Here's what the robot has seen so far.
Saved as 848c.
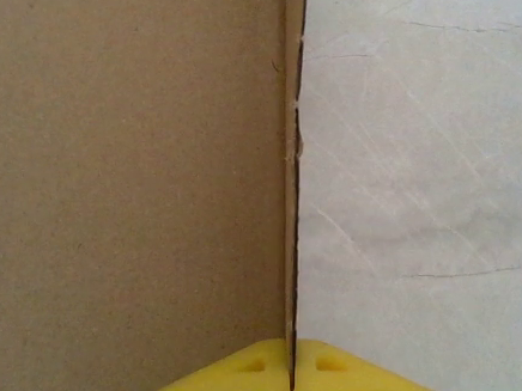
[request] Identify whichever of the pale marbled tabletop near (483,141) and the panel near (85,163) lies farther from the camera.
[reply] The pale marbled tabletop.
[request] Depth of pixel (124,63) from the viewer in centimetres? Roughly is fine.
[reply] 12 cm.
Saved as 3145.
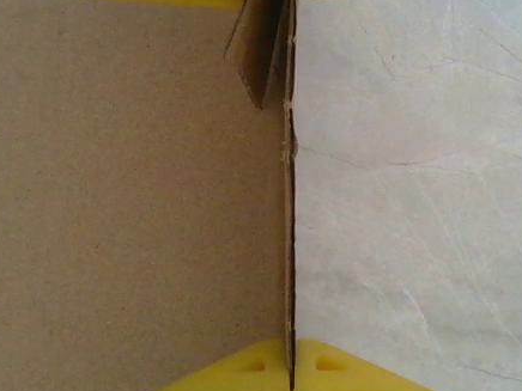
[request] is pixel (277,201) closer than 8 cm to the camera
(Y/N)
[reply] N.
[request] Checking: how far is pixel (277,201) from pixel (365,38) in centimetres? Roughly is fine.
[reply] 7 cm.
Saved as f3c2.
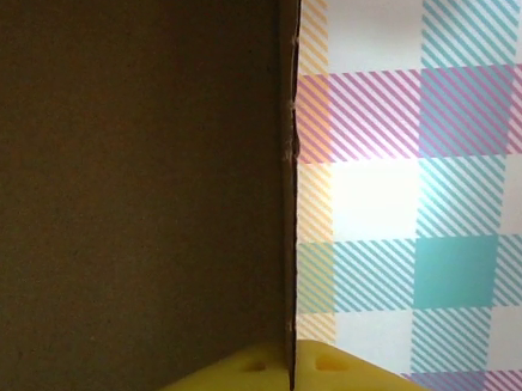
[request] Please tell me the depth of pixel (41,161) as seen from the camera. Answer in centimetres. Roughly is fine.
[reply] 14 cm.
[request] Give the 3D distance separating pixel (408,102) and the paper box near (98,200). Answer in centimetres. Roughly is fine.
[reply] 37 cm.
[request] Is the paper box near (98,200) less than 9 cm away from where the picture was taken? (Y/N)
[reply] N.
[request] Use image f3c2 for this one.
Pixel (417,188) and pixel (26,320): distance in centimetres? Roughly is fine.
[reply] 41 cm.
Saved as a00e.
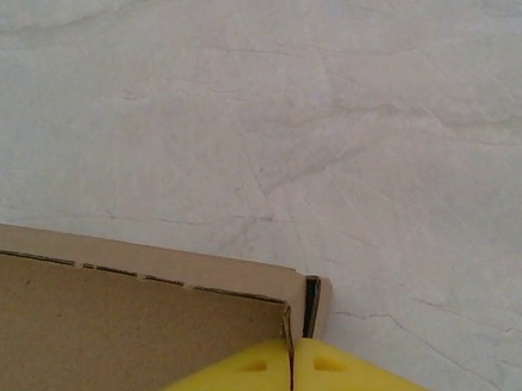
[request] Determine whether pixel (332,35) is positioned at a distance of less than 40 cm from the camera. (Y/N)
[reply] Y.
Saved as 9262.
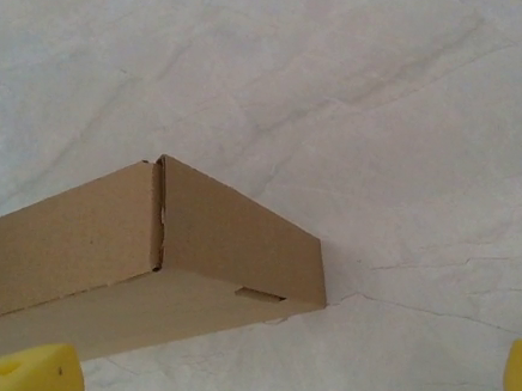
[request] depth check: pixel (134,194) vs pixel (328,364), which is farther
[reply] Pixel (328,364).
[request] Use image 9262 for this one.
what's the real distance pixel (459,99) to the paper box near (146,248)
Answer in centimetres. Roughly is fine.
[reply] 20 cm.
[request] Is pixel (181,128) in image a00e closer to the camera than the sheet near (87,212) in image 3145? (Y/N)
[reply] N.
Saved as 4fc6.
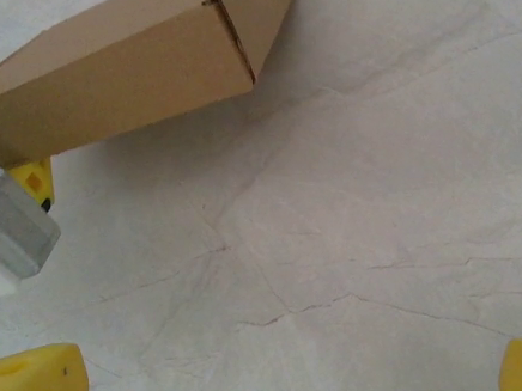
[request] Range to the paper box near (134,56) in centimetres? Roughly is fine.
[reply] 21 cm.
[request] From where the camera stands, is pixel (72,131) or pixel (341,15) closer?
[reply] Pixel (72,131).
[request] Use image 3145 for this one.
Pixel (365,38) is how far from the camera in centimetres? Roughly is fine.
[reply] 16 cm.
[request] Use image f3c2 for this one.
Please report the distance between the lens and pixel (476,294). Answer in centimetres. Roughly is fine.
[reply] 51 cm.
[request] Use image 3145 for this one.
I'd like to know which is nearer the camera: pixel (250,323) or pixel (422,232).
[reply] Pixel (250,323).
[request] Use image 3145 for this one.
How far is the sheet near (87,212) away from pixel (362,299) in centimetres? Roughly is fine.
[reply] 9 cm.
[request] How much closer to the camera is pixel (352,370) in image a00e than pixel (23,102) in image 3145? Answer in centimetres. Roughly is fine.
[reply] 6 cm.
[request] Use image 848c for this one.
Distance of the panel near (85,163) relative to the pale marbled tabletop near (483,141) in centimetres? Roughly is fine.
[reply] 11 cm.
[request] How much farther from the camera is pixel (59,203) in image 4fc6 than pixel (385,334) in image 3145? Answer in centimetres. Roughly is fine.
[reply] 21 cm.
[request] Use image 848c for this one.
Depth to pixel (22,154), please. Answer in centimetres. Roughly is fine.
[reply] 12 cm.
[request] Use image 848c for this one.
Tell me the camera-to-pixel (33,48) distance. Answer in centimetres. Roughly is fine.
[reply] 12 cm.
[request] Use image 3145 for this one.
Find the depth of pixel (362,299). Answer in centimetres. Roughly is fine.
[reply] 15 cm.
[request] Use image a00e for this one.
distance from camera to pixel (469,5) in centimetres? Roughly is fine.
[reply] 29 cm.
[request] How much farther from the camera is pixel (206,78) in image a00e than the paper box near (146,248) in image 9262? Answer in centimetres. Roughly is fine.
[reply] 16 cm.
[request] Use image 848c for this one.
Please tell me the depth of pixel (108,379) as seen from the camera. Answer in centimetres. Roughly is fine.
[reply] 12 cm.
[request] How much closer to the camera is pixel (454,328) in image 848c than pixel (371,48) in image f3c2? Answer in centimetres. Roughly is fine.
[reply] 30 cm.
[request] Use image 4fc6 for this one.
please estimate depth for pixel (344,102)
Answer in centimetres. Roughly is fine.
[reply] 27 cm.
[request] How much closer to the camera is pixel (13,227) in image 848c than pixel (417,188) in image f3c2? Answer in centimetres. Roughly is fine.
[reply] 36 cm.
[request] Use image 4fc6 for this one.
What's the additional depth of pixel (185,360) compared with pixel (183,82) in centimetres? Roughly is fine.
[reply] 7 cm.
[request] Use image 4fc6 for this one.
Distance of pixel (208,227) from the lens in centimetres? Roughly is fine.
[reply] 30 cm.
